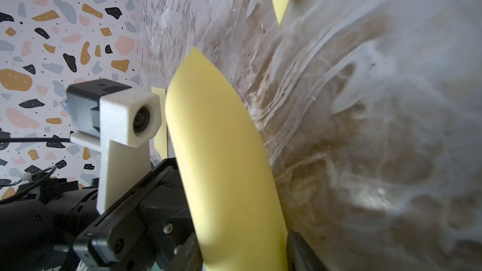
Q1. lateral offset of the yellow paper near [281, 0] from the end effector's fingertips. [centimetres]
A1. 1.7 to the right

Q2. Forward distance along the approach axis, fingertips to the yellow paper near [281, 0]? [centimetres] Number only.
A2. 4.7

Q3. Vertical misalignment, gripper frame, to the yellow paper near [281, 0]: how much and which way? [centimetres]
A3. 10.3 up

